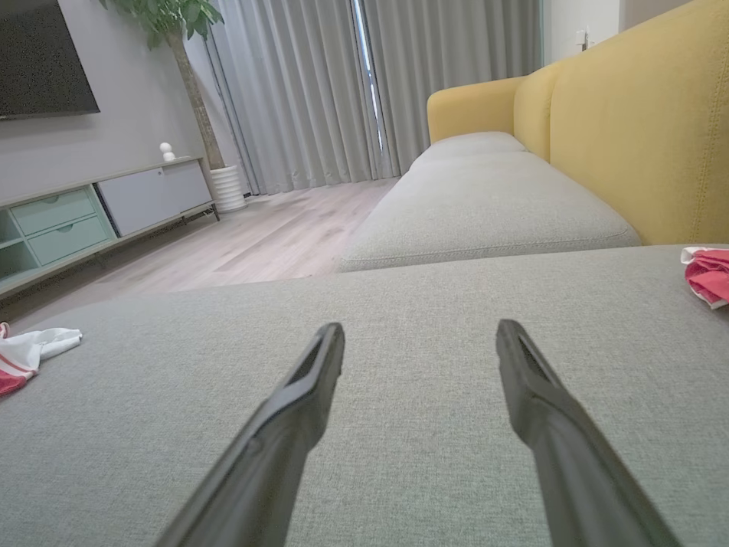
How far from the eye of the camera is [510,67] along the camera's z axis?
126.05 inches

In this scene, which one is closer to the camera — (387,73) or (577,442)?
(577,442)

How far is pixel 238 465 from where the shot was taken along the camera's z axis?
6.6cm

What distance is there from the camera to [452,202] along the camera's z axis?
31.21 inches

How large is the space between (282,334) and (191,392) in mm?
89

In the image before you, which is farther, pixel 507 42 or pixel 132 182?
pixel 507 42

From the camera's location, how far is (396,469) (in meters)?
0.205

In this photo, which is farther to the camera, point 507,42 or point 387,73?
point 387,73

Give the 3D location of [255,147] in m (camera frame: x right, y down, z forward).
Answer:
(-1.071, -1.249, 4.031)

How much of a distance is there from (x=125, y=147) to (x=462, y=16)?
9.107ft

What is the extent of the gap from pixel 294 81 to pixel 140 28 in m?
1.196

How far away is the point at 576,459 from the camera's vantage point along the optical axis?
59mm

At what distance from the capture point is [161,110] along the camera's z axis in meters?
3.235

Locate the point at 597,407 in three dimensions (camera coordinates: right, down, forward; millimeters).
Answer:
(141, 81, 207)

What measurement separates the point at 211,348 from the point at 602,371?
333 millimetres

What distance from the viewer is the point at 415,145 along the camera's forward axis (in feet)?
11.931

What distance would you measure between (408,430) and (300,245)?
1917 mm

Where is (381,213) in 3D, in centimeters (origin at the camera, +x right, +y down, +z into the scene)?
(4.2, -13.9, 89.2)

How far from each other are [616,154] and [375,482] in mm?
838

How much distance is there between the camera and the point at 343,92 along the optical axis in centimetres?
363.5

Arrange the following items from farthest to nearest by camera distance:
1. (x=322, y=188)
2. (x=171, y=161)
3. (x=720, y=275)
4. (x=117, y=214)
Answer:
(x=322, y=188) → (x=171, y=161) → (x=117, y=214) → (x=720, y=275)

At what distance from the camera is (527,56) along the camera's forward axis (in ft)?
10.295

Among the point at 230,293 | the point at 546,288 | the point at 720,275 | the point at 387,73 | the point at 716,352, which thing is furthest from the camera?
the point at 387,73
